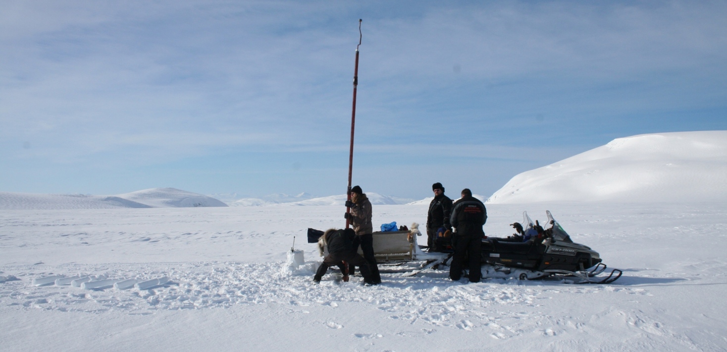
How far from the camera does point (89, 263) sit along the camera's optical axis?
926 centimetres

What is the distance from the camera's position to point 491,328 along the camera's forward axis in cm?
451

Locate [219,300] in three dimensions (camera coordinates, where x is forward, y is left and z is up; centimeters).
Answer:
(571, 189, -163)

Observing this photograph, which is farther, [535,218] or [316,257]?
[535,218]

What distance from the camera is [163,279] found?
22.0ft

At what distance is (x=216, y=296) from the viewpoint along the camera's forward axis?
5938 mm

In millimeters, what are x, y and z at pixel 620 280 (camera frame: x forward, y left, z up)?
(6738, -3963, -1613)

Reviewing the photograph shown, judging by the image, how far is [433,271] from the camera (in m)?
7.59

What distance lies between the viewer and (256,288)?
6.38 meters

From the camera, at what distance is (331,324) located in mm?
4711

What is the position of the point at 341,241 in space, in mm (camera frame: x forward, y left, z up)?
(6617, 326, -985)

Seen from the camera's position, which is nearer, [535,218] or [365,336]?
[365,336]

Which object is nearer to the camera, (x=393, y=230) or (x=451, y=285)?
(x=451, y=285)

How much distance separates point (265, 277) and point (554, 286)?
4.45 m

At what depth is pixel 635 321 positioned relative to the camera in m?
4.64

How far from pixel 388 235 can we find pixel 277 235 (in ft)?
25.3

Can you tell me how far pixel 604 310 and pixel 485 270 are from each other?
2.09m

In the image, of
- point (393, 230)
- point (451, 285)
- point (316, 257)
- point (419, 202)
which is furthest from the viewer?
point (419, 202)

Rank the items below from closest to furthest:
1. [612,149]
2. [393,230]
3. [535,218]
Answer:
[393,230] → [535,218] → [612,149]

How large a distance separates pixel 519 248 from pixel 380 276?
2255mm

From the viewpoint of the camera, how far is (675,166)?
44.2 m

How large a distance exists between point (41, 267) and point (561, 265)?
31.2 ft

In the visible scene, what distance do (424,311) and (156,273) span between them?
4.92m
